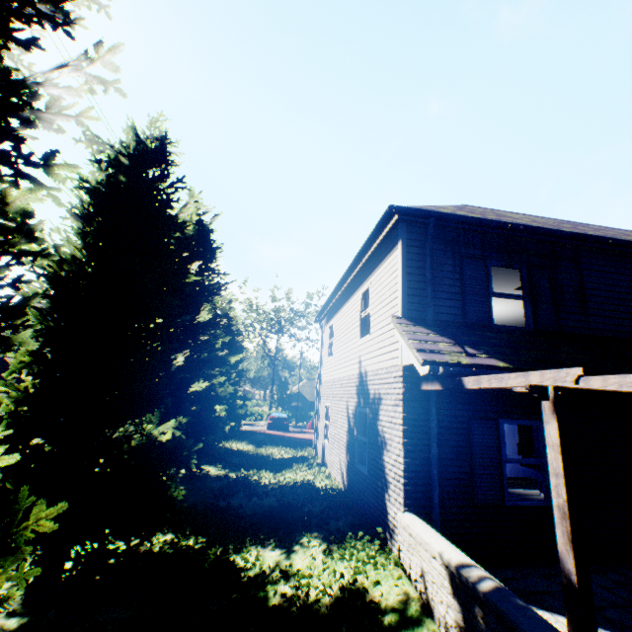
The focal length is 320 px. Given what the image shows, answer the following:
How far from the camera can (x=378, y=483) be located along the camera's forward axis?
704 centimetres

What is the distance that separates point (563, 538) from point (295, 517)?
6.42 m

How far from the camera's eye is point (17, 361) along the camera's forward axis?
688 centimetres

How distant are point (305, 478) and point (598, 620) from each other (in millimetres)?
7879

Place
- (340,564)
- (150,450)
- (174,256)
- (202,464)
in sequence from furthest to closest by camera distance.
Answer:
(202,464) → (174,256) → (150,450) → (340,564)

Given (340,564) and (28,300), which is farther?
(340,564)

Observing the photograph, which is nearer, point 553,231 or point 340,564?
point 340,564

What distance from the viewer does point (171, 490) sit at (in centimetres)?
820

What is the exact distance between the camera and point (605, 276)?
7.80m

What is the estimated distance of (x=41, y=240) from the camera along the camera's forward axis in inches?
122

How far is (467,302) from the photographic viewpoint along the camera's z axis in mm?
6980

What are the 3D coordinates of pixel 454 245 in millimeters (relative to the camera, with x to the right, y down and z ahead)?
(3216, -1637, 7324)

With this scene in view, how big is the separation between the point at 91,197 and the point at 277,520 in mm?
9020

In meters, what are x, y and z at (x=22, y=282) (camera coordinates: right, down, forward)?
(-3.03, -0.34, 3.26)

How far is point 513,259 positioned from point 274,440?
16100 millimetres

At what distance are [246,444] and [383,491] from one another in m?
13.3

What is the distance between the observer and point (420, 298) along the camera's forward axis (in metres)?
6.86

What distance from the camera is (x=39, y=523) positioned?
288 centimetres

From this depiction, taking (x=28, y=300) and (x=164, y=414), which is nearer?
(x=28, y=300)

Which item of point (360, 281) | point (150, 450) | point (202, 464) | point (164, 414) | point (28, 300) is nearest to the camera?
point (28, 300)

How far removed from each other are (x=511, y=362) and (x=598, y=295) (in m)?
4.20

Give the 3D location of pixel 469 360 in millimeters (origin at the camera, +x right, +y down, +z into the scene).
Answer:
(2620, 766, 5391)

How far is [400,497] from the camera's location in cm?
593
